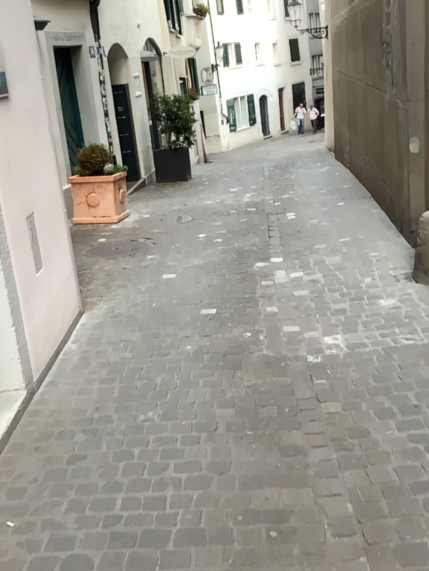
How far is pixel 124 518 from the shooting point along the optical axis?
2.52m

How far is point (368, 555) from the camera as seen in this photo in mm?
2261

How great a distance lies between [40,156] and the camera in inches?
162

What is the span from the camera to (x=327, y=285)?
194 inches

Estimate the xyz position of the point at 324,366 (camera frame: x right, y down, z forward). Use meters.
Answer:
(0.55, 0.40, 3.66)

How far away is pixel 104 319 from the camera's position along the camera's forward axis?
4652mm

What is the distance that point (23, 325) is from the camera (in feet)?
11.4

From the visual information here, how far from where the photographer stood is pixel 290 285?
501cm

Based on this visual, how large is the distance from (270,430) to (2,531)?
3.71ft

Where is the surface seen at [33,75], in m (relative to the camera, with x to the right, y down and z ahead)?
(-1.00, -1.16, 3.93)

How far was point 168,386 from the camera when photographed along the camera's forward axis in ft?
11.7

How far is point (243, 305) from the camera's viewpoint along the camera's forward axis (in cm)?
471

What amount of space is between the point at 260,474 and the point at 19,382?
129cm

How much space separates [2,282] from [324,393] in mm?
1573

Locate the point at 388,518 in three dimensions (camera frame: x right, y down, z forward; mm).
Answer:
(567, 758, 2416)
